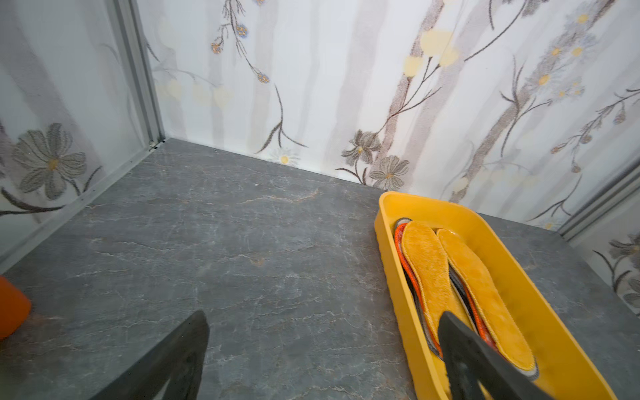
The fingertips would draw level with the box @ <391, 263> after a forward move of 19.9 cm.
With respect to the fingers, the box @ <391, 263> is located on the right.
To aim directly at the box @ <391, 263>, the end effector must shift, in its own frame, down.
